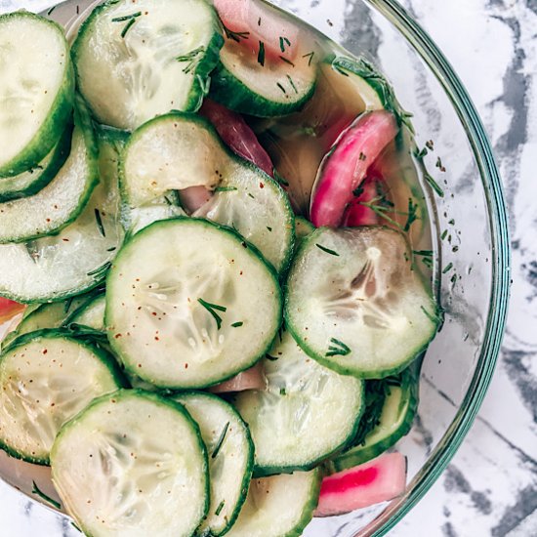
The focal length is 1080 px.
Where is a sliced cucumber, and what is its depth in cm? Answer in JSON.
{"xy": [189, 304], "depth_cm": 27.7}
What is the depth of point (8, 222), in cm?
28.9
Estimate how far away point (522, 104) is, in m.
0.341
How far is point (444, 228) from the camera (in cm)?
31.9
